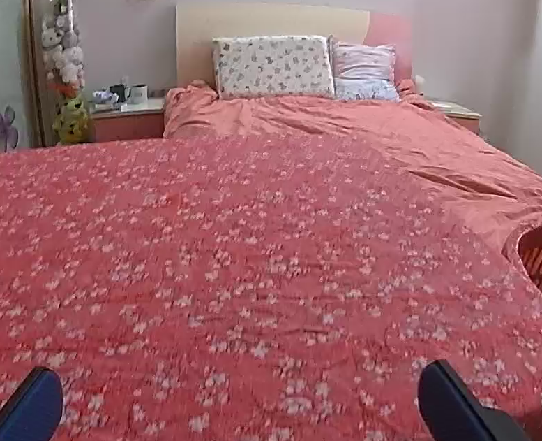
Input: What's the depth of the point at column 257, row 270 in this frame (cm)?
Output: I'd say 36.6 cm.
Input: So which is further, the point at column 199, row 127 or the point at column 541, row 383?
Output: The farther one is the point at column 199, row 127.
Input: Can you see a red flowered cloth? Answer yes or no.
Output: yes
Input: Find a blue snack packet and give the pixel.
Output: This image doesn't seem to have a blue snack packet in it.
